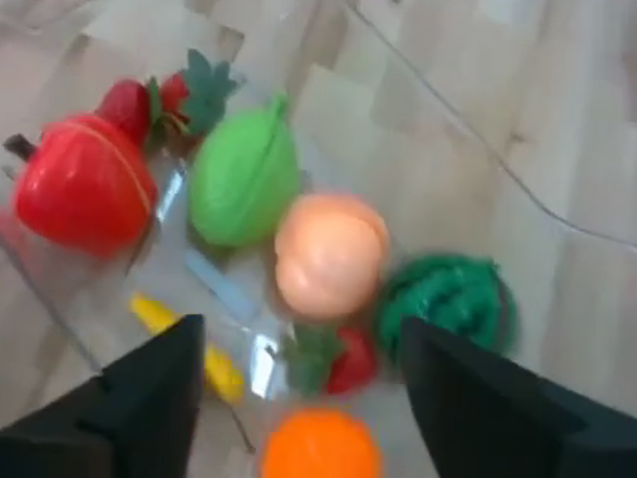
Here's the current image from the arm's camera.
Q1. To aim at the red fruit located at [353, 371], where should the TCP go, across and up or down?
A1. right by 3.1 cm, then down by 6.8 cm

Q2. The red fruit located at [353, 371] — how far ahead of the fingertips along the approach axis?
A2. 8.8 cm

